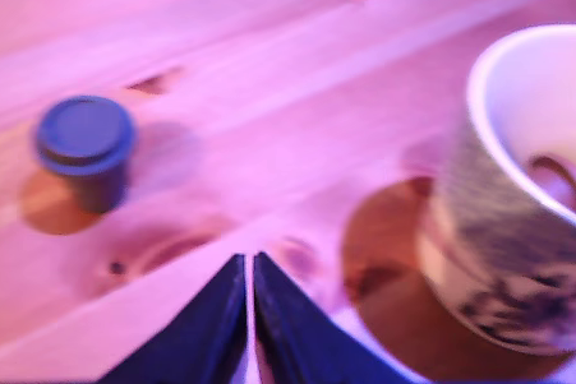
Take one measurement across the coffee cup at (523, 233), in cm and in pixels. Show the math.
Real size ≈ 10.5 cm
Edge pixels: (523, 29), (523, 351)
Size in the image = 351 − 29 = 322 px
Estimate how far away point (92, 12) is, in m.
0.304
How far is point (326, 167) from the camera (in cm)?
24.4
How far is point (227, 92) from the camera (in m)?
0.270
